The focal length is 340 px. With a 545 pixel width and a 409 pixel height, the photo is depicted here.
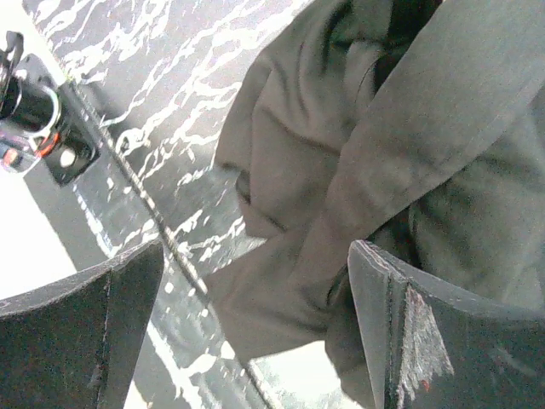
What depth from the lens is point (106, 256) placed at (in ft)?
1.300

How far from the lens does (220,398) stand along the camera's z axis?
0.344 metres

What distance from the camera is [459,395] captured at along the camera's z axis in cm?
7.1

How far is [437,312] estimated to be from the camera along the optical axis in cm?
7.9

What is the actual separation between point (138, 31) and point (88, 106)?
0.115 meters

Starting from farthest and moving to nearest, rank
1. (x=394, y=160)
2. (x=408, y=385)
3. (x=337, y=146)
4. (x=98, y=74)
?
(x=98, y=74), (x=337, y=146), (x=394, y=160), (x=408, y=385)

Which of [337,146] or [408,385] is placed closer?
[408,385]

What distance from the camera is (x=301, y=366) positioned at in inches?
12.90

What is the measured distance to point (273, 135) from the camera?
0.342 metres

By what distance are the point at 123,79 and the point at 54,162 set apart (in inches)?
5.49

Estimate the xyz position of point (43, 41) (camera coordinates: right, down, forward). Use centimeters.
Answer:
(-32.2, -23.3, 46.4)

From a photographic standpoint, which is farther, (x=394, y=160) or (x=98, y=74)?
(x=98, y=74)

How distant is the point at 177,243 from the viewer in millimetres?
377

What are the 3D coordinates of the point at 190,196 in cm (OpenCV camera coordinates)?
(-9.4, -1.3, 37.9)

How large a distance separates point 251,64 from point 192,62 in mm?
85

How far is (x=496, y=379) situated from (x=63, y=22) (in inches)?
23.36

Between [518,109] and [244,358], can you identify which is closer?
[518,109]

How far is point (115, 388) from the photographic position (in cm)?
11.1

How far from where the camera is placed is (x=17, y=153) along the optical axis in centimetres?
44.9

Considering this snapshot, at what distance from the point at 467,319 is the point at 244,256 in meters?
0.291

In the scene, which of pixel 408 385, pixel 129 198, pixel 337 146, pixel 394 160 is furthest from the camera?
pixel 129 198

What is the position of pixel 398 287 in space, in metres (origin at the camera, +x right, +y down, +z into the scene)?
(0.037, 0.023, 0.098)

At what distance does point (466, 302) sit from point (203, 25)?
425 mm
